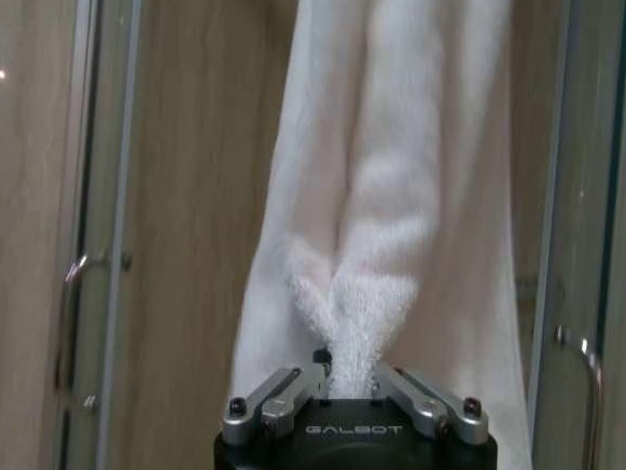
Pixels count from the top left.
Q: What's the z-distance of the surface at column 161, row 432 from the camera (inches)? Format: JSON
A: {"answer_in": 35.0}
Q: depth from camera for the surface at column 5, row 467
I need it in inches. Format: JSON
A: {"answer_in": 27.8}
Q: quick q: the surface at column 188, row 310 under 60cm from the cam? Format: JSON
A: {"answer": false}
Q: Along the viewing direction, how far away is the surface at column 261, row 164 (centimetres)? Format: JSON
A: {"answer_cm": 101.4}
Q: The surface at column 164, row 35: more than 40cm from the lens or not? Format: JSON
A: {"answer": true}
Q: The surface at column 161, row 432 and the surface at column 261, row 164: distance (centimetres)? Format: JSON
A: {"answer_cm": 59.2}
